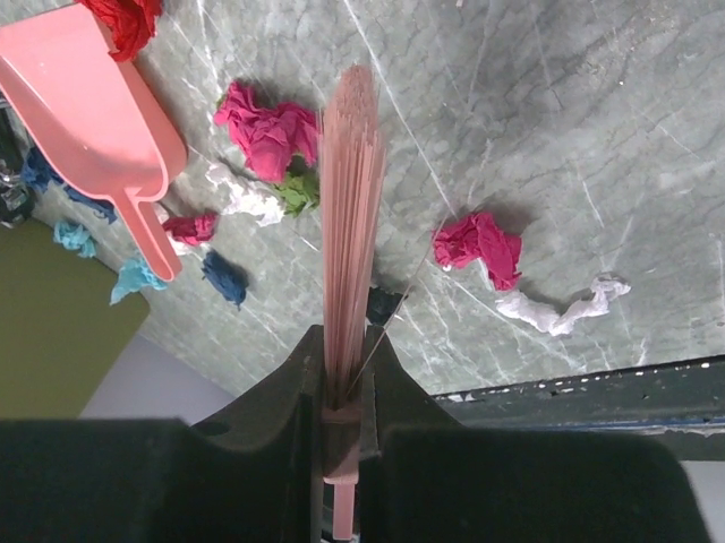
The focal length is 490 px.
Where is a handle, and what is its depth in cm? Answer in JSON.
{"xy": [137, 212], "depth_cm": 38.6}
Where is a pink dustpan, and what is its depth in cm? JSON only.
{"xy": [80, 96], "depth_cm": 35.2}
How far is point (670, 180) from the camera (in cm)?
22.0
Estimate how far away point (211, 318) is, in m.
0.579
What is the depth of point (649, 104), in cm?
19.8
